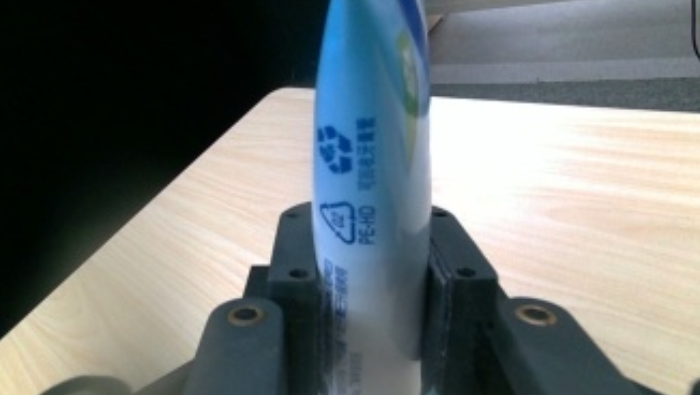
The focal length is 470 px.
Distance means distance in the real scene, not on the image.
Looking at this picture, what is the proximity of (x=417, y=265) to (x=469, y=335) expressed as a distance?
1.5 centimetres

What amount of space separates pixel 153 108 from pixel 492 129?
3.308 feet

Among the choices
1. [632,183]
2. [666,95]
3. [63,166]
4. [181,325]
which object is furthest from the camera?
[666,95]

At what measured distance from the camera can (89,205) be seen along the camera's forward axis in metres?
1.08

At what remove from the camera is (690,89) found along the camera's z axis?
1250mm

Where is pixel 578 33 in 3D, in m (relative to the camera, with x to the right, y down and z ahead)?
(0.756, -0.544, 1.607)

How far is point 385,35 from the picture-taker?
6.7 centimetres

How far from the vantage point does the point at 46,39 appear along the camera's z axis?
0.97 m

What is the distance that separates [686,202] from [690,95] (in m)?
1.20

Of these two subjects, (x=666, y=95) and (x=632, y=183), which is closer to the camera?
(x=632, y=183)

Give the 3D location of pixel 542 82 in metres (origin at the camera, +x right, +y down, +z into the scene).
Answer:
(0.598, -0.359, 1.508)

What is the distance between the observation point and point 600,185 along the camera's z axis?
0.31m

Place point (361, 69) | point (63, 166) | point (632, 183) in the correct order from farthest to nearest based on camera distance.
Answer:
point (63, 166)
point (632, 183)
point (361, 69)

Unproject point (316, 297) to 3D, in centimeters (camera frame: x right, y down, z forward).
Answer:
(-0.6, 1.6, 7.6)

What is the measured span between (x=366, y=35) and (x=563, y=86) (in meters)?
1.56

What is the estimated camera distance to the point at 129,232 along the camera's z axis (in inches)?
18.94

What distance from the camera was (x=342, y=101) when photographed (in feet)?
0.23

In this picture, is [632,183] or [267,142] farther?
[267,142]

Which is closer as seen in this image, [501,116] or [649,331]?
[649,331]

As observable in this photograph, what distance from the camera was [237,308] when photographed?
0.07 meters

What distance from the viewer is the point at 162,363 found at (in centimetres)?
33.1

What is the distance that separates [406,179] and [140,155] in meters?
1.22

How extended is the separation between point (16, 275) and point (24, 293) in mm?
48
